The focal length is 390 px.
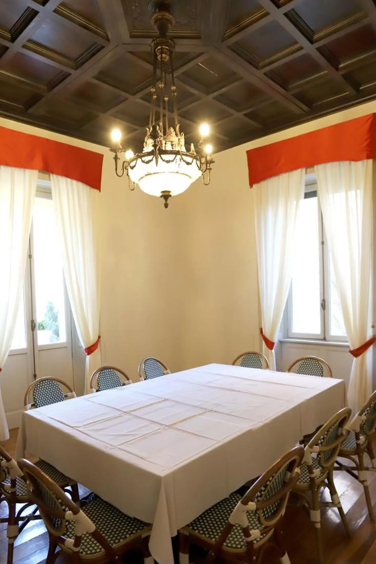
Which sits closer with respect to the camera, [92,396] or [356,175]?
[92,396]

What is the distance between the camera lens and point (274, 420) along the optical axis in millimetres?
2184

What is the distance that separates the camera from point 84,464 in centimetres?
188

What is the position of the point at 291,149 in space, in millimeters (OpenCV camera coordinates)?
(1169, -1488, 4517)

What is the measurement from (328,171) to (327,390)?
2.51m

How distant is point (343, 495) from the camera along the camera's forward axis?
267 centimetres

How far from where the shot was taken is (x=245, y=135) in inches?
199

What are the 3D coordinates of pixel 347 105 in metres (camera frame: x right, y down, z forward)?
(1.66, -1.83, 4.23)

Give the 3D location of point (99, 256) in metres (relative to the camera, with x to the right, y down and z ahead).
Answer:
(-1.10, -0.30, 4.80)

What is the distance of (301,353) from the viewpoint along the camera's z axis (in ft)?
15.3

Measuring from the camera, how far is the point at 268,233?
4.74 metres

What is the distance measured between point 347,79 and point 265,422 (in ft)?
11.3

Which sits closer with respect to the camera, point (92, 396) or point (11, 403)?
point (92, 396)

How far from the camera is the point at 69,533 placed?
5.40ft

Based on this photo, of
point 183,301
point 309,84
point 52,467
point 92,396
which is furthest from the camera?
point 183,301

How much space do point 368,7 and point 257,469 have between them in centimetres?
313

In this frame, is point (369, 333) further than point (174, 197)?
No

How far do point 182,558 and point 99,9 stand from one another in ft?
11.0

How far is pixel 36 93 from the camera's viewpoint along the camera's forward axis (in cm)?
388

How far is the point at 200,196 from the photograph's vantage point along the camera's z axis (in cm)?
560

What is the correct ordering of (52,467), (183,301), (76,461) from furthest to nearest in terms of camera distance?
(183,301)
(52,467)
(76,461)

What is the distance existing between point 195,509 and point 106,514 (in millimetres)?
478

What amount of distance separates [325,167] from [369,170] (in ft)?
1.49
